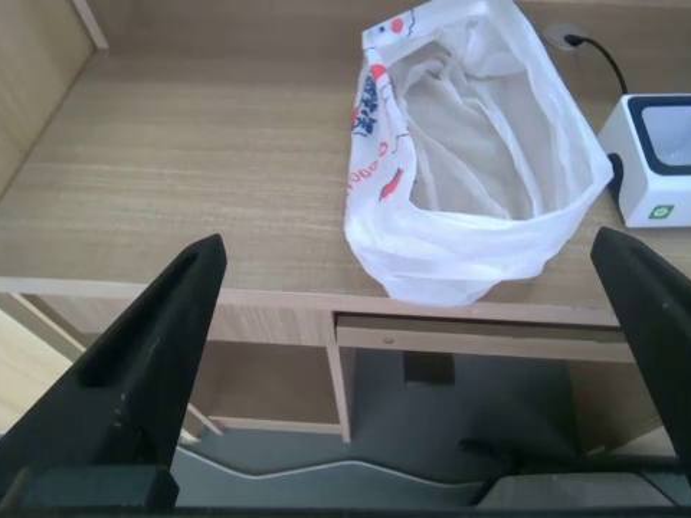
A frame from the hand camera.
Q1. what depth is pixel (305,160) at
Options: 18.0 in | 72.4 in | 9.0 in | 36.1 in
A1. 18.0 in

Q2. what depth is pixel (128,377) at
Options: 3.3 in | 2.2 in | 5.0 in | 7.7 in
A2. 3.3 in

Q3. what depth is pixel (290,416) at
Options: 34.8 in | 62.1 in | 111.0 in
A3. 34.8 in

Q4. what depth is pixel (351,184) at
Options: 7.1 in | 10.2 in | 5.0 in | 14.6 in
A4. 14.6 in

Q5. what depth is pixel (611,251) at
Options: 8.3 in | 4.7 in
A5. 4.7 in

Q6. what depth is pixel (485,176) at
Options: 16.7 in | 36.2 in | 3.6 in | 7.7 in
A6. 16.7 in

